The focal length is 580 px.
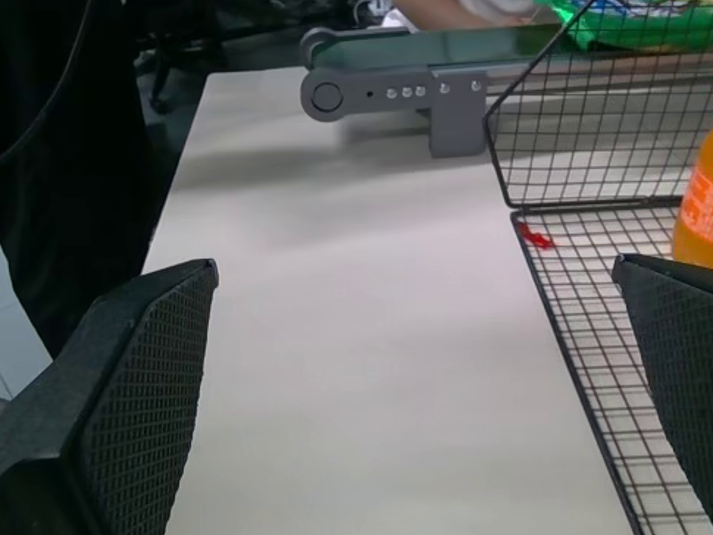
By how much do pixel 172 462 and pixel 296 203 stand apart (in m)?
0.354

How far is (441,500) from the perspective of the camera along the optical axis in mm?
236

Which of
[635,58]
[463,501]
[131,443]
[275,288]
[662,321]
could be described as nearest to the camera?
[131,443]

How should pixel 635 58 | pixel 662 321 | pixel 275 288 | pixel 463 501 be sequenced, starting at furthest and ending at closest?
1. pixel 635 58
2. pixel 275 288
3. pixel 463 501
4. pixel 662 321

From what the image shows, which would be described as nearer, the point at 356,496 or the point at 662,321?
the point at 662,321

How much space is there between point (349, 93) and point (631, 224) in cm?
21.4

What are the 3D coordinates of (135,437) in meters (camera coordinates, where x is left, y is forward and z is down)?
(0.026, 0.068, 0.020)

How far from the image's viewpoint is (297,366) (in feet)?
0.975

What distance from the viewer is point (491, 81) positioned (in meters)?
0.434

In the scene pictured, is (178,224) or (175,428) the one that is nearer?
(175,428)

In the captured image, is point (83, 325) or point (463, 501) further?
point (463, 501)

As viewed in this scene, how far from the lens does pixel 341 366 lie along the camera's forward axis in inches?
11.63

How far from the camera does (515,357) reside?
0.292m

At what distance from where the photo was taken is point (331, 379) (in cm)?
28.9

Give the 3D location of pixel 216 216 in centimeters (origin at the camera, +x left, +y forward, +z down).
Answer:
(10.1, 41.9, -3.7)

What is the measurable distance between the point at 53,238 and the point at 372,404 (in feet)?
2.263

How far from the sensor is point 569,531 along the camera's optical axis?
0.729 feet

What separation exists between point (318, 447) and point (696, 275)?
0.203 m

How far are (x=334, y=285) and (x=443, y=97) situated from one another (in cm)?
18.1

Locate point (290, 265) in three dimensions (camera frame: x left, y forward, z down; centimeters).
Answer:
(4.1, 36.6, -0.2)

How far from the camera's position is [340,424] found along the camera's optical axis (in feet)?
0.880

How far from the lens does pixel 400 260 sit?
360 millimetres
